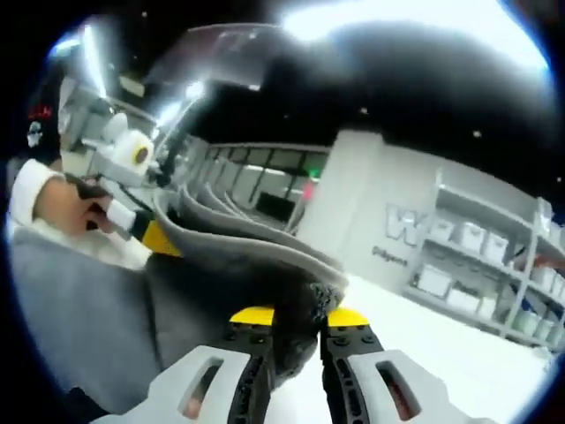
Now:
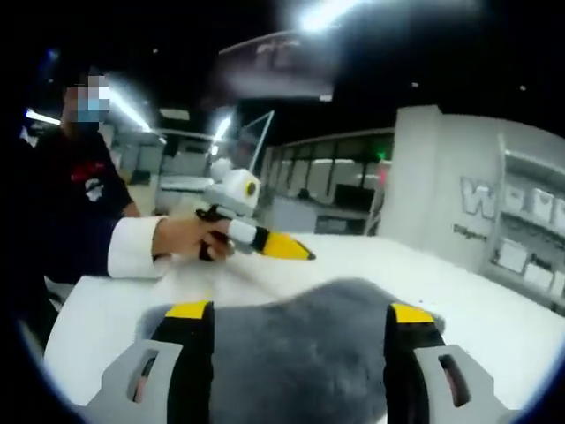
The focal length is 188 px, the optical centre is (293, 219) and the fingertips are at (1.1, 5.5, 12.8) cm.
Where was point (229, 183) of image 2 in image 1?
[118, 145]
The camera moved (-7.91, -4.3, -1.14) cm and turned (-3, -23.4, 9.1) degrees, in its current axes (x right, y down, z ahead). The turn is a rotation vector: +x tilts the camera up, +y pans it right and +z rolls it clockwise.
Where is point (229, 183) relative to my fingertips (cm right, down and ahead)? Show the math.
Same point in image 1: (118, 145)
Lens distortion: too large to triangulate
Estimated depth ≈ 25.4 cm
Right of the camera ≈ -9.3 cm
Down from the camera ≈ -5.2 cm
From the fingertips = (right, down, depth) - fingertips = (-9.3, -5.2, 25.4) - (1.1, 5.5, 12.8) = (-10.4, -10.7, 12.6) cm
Would the fingertips close on that exact spot? no
